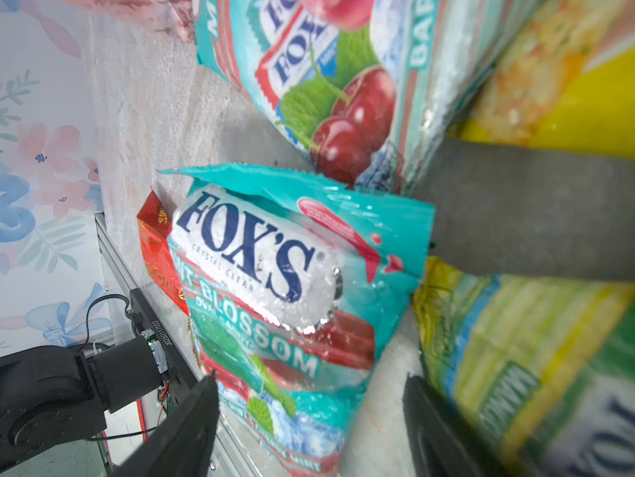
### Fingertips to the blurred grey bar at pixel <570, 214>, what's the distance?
The Euclidean distance from the gripper fingertips to the blurred grey bar at pixel <570, 214> is 9.0 centimetres.

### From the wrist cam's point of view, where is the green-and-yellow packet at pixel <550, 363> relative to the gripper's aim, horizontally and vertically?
To face the green-and-yellow packet at pixel <550, 363> head-on, the hand should translate 4.7 centimetres right and 4.4 centimetres up.

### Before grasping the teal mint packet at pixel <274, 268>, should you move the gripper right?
No

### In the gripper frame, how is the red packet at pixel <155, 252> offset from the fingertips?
Measured from the fingertips in the gripper frame, the red packet at pixel <155, 252> lies 12.9 centimetres left, 2.3 centimetres down and 13.6 centimetres forward.

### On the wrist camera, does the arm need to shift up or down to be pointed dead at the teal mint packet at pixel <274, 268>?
As shown by the wrist cam, the gripper reaches the teal mint packet at pixel <274, 268> in aim by moving up.

